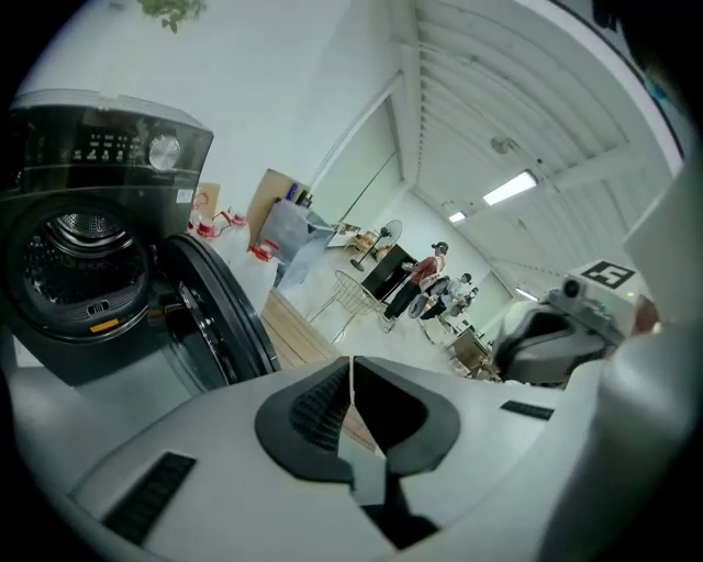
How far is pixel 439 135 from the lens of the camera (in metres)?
2.02

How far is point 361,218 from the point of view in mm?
4197

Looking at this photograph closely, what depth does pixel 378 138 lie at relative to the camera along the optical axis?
217.5 cm

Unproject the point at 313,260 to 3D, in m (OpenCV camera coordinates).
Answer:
(-0.437, -0.208, 1.858)

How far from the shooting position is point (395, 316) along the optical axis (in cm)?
271.2

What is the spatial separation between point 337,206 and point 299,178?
149.5 centimetres

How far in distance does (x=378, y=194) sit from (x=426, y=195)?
5.644ft

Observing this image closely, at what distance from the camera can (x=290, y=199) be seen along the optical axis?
1493 millimetres

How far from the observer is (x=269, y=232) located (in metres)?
1.47

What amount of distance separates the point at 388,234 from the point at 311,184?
2287mm

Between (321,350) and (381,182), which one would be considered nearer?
(321,350)

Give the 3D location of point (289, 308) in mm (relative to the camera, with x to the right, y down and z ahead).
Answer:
(-586, 284, 1489)

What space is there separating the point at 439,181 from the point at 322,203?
10.176 ft

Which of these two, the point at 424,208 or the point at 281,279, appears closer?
the point at 281,279

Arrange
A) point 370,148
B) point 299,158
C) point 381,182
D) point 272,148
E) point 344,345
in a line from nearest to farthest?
point 272,148, point 299,158, point 344,345, point 370,148, point 381,182

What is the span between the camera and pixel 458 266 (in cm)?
452.0

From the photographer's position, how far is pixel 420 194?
4511 millimetres

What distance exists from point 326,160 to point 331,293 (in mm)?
1683

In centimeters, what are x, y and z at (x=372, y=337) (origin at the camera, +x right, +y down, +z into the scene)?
(27.9, 78.4, 212.8)

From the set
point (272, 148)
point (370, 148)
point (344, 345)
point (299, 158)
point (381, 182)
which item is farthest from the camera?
point (381, 182)

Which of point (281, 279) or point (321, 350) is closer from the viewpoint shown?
point (321, 350)

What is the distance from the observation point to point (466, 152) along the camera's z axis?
1911mm

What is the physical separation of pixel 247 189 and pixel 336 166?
55.03 inches
